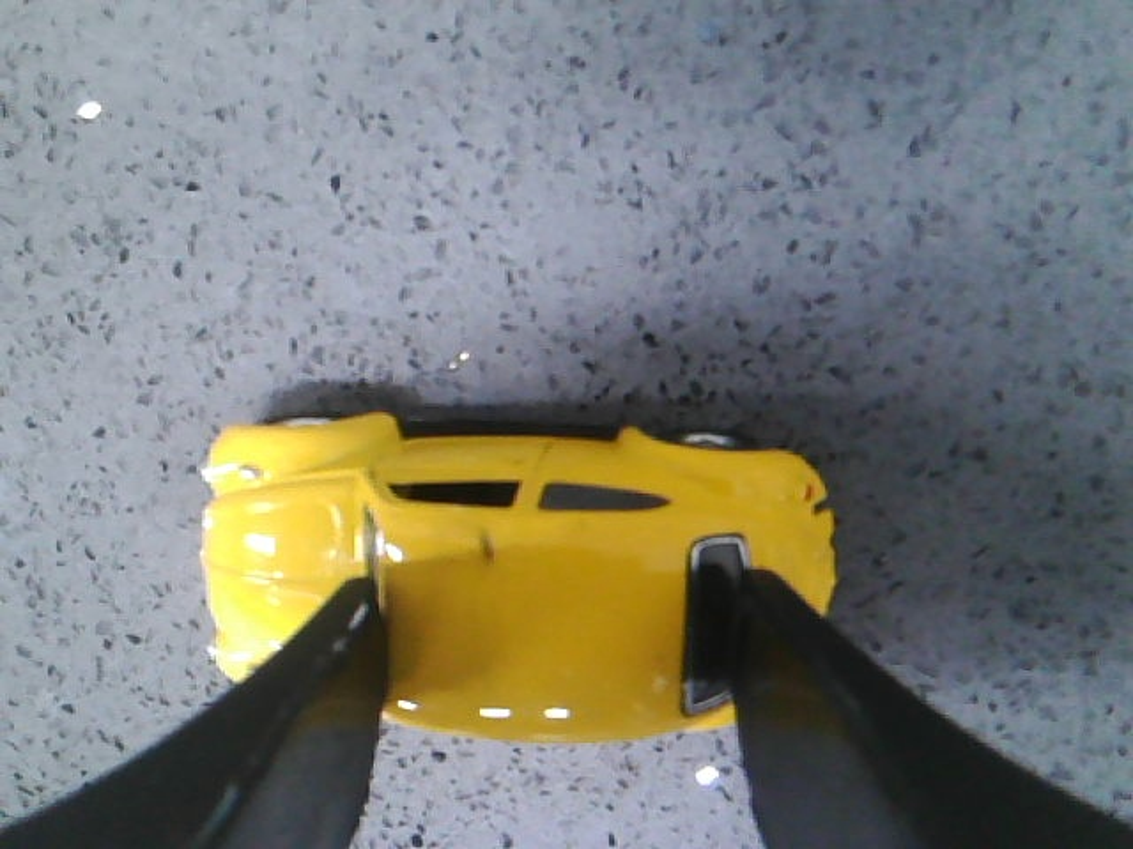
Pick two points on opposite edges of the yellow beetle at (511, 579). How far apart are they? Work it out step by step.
Actual span ≈ 9.3 cm
Edge pixels: (202, 562), (830, 598)
Span in pixels = √((830 − 202)² + (598 − 562)²) = 629 px
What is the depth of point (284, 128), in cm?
15.1
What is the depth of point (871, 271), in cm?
14.4
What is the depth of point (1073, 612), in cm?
14.8
